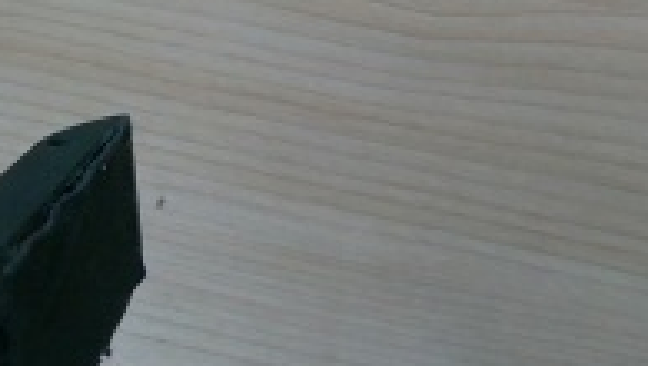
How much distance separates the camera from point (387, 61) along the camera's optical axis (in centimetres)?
18.0

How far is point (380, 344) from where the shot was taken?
0.143m

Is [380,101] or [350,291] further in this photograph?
[380,101]

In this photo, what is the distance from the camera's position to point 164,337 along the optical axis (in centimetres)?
14.7

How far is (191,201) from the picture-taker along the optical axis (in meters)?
0.163

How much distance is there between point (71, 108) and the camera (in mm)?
179

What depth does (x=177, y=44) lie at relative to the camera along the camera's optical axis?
0.615ft

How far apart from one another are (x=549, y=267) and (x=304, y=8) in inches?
3.65

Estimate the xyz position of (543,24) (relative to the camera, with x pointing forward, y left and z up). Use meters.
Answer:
(0.183, -0.057, 0.041)

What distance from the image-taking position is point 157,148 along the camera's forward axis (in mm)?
171

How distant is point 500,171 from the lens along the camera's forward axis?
0.162m

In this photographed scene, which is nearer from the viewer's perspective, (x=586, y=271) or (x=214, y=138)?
(x=586, y=271)

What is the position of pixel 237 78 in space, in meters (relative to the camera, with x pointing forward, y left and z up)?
(0.180, 0.022, 0.027)

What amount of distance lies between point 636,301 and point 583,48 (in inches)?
2.64

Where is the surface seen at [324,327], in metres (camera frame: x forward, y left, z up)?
(0.146, 0.000, -0.028)

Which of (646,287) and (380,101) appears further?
(380,101)

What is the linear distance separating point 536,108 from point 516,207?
0.028 metres

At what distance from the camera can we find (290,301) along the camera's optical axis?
0.490 ft

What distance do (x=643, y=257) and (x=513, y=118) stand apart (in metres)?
0.042

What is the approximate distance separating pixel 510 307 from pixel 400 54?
0.070 m

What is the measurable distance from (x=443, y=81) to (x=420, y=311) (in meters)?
0.059
